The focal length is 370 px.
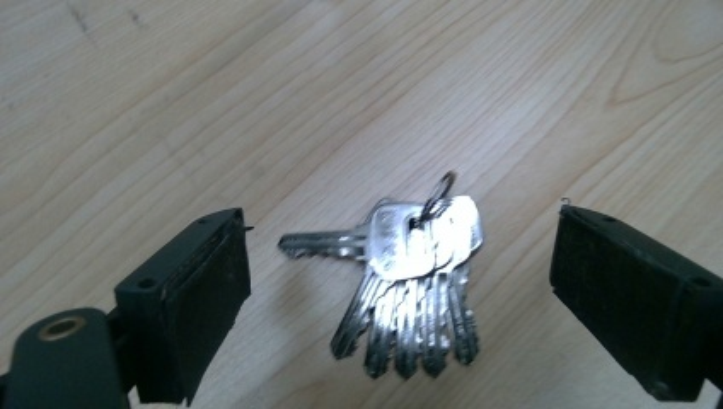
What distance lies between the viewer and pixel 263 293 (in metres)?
0.121

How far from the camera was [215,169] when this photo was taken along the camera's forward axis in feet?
0.451

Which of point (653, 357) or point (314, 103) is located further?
point (314, 103)

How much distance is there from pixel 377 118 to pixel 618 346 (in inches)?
3.98

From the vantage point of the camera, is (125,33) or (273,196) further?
(125,33)

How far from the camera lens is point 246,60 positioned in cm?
15.3

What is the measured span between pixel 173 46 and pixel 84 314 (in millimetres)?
135

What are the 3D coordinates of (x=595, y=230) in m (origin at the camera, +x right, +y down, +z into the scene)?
(0.050, 0.006, 0.079)

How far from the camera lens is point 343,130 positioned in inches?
5.49

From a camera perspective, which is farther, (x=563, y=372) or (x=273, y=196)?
(x=273, y=196)

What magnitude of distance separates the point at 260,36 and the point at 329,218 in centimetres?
8.8

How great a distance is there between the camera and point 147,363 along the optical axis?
64 millimetres

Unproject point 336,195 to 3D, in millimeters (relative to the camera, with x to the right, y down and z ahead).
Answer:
(-9, -3, 131)

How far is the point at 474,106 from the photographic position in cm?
13.9

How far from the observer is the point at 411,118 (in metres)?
0.139

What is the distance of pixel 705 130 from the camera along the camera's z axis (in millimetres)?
130

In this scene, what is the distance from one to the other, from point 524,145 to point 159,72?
14.9 cm

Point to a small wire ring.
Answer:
[437, 198]
